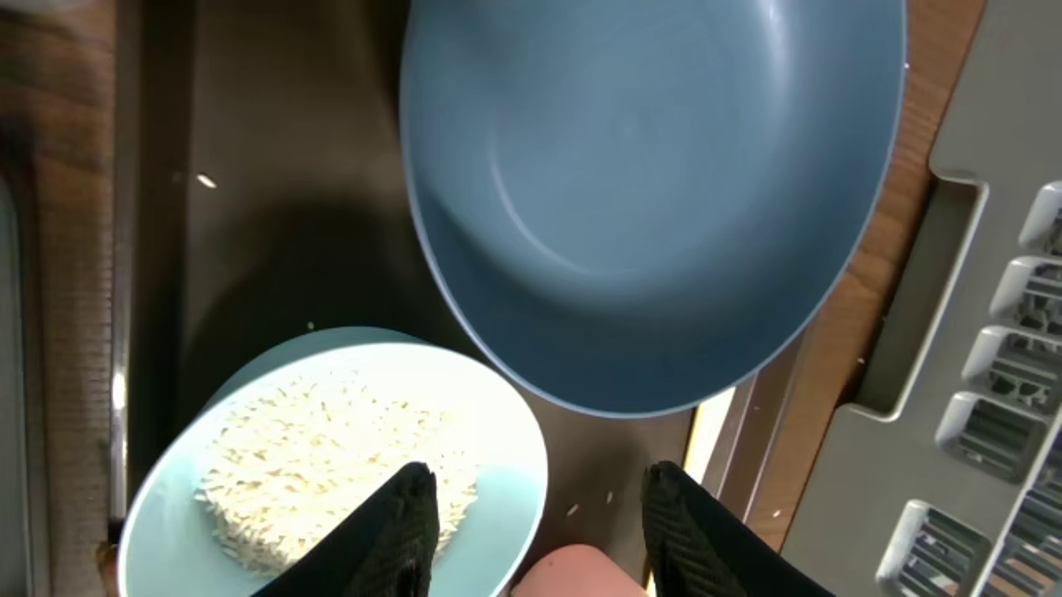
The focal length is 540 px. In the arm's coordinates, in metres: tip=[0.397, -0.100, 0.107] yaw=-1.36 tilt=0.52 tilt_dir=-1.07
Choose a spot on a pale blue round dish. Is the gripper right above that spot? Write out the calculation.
Pale blue round dish: pixel (647, 140)
Going straight down, the gripper lands at: (410, 347)
Offset right in the picture ≈ 0.114 m
Offset up in the picture ≈ 0.055 m
Picture right, in the arm's axes = (cos(yaw), sin(yaw)) = (cos(-1.36), sin(-1.36)) = (0.209, -0.978)
Picture up, in the arm's axes = (-sin(yaw), cos(yaw)) = (0.978, 0.209)
Move = offset right × picture right + offset up × picture up = 0.114 × (0.209, -0.978) + 0.055 × (0.978, 0.209) = (0.078, -0.100) m
New position = tip + move = (0.397, -0.100) + (0.078, -0.100) = (0.475, -0.200) m
Length of the move = √(0.078² + (-0.100)²) = 0.127 m
Lined up (within 0.02 m)? 0.127 ≥ 0.02, so no
